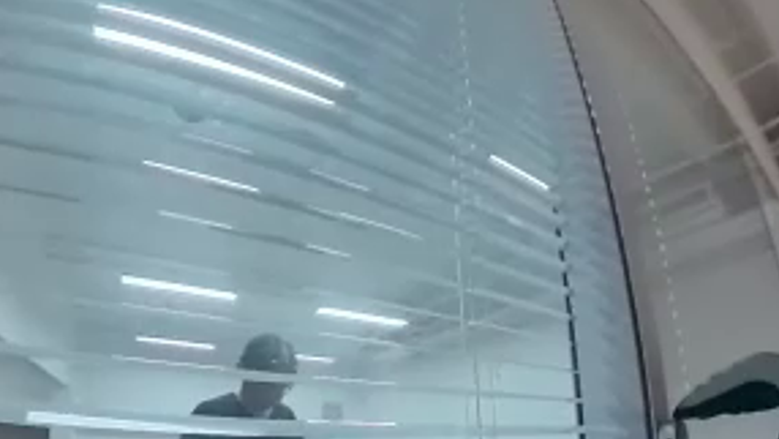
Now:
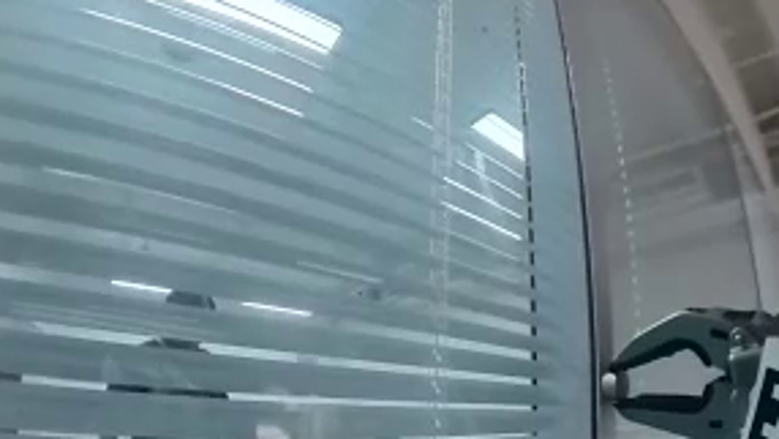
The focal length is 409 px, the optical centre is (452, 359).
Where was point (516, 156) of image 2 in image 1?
[538, 193]
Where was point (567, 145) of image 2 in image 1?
[594, 178]
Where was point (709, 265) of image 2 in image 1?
[738, 279]
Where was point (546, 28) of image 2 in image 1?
[552, 59]
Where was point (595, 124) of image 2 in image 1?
[613, 151]
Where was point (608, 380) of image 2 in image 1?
[667, 432]
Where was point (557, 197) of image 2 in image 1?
[585, 229]
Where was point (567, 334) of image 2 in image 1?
[612, 376]
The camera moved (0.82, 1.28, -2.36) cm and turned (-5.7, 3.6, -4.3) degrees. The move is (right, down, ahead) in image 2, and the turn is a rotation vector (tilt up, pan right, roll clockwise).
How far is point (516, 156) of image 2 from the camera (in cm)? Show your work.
Same point in image 1: (538, 193)
Lens distortion: too large to triangulate
Depth: about 33.5 cm
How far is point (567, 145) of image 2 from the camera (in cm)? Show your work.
Same point in image 1: (594, 178)
Lens distortion: too large to triangulate
Depth: about 39.7 cm
